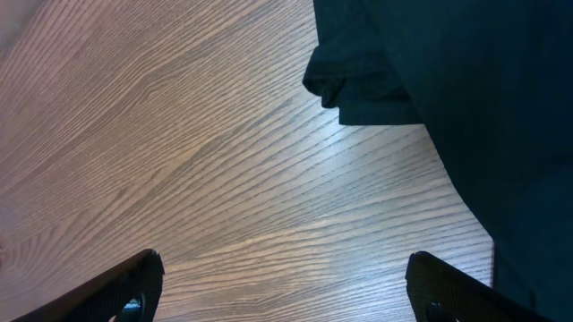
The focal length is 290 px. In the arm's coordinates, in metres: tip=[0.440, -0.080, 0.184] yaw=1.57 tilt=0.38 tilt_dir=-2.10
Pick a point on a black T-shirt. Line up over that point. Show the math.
Black T-shirt: at (457, 66)
Where the gripper would land: (352, 151)
Error right in the picture ≈ 0.071 m
Error up in the picture ≈ 0.072 m
Picture right, in the arm's axes = (cos(yaw), sin(yaw)) = (cos(1.57), sin(1.57)) = (0.001, 1.000)
Picture up, in the arm's axes = (-sin(yaw), cos(yaw)) = (-1.000, 0.001)
Move = error right × picture right + error up × picture up = 0.071 × (0.001, 1.000) + 0.072 × (-1.000, 0.001) = (-0.072, 0.071) m
Goal = tip + move = (0.440, -0.080) + (-0.072, 0.071) = (0.368, -0.009) m
Length of the move = √((-0.072)² + 0.071²) = 0.101 m
Lined up already (within 0.02 m)? 0.101 ≥ 0.02, so no
